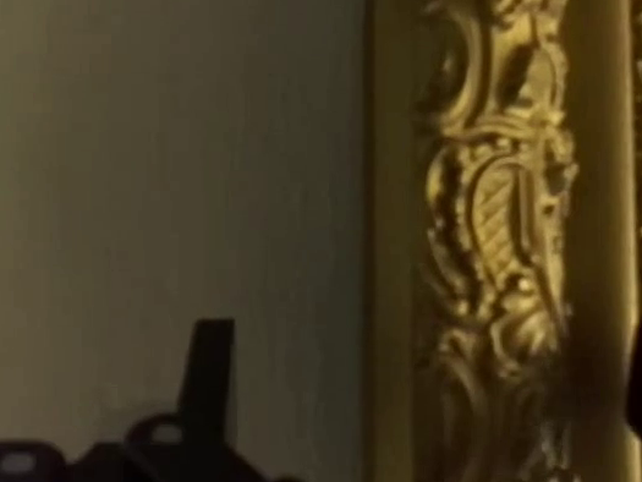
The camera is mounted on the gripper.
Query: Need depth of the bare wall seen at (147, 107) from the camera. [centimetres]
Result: The z-distance from the camera to the bare wall seen at (147, 107) is 18.7 centimetres.
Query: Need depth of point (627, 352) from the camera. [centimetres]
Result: The z-distance from the camera to point (627, 352) is 16.9 centimetres.
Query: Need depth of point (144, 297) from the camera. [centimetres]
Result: The z-distance from the camera to point (144, 297) is 18.4 centimetres.
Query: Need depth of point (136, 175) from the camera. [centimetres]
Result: The z-distance from the camera to point (136, 175) is 18.5 centimetres.
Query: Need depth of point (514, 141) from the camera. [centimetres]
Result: The z-distance from the camera to point (514, 141) is 14.8 centimetres.
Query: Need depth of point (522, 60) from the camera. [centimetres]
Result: The z-distance from the camera to point (522, 60) is 14.9 centimetres.
